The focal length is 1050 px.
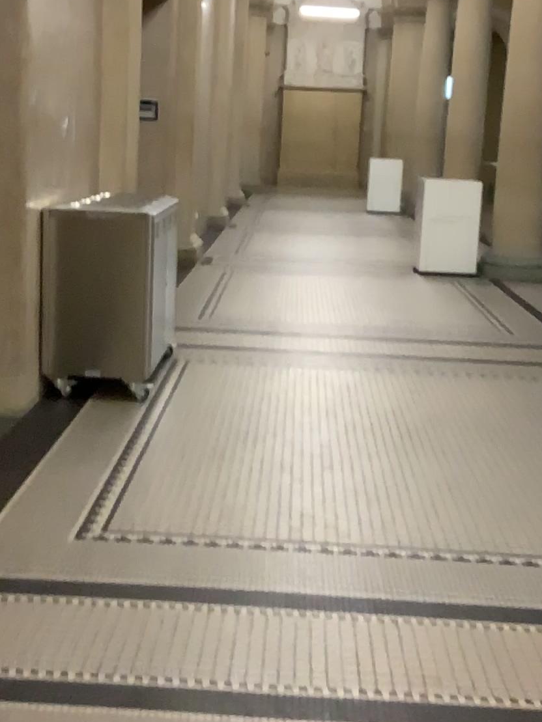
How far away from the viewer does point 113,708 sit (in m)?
2.71

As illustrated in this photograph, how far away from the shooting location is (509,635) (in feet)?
10.4

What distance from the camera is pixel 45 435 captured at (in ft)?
16.2

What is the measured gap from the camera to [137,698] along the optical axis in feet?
9.06

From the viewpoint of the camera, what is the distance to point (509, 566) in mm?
3673

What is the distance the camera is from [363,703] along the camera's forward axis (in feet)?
9.15

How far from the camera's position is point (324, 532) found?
12.8ft

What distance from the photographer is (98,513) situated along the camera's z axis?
4.01 metres

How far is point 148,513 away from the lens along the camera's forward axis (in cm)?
403
